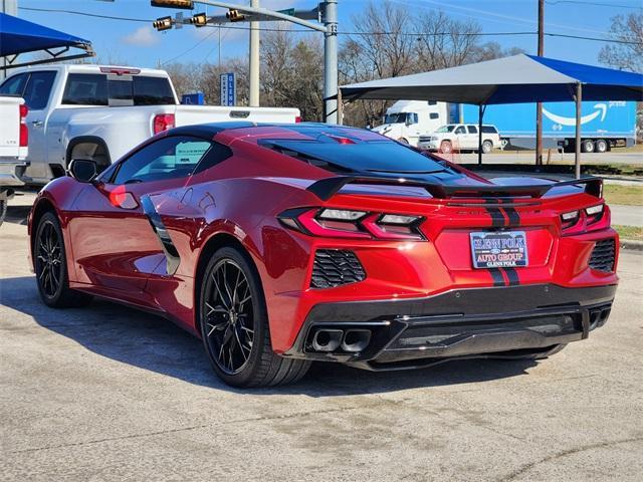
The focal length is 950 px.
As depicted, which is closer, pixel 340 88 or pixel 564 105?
pixel 340 88

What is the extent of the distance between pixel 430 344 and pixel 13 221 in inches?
424

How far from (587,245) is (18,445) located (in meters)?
2.94

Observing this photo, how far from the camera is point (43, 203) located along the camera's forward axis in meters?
7.20

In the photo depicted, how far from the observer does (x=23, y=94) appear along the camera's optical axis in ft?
46.0

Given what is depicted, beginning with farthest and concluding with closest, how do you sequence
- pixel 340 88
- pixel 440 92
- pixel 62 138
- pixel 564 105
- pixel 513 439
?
pixel 564 105 → pixel 440 92 → pixel 340 88 → pixel 62 138 → pixel 513 439

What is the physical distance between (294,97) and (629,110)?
2549 centimetres

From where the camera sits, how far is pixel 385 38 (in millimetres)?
72812

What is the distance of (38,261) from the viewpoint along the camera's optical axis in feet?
23.9

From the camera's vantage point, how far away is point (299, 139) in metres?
5.71

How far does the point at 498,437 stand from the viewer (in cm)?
419

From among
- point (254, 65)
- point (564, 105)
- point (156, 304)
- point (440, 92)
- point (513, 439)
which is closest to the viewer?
point (513, 439)

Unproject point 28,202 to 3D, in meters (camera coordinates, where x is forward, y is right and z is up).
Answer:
(17.06, -5.26, 0.69)

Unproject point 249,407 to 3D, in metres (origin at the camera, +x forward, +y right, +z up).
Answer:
(4.62, -0.35, -0.81)

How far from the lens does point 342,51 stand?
72.6 metres

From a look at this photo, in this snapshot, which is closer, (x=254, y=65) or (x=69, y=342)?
(x=69, y=342)

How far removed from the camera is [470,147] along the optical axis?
52969mm

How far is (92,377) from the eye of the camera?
519 centimetres

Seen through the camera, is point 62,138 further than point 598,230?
Yes

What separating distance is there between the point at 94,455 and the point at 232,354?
1.20 meters

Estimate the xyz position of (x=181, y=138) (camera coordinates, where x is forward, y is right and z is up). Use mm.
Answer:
(6031, -890, 654)

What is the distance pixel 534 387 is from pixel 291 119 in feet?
25.0

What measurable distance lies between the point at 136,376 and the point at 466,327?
188cm
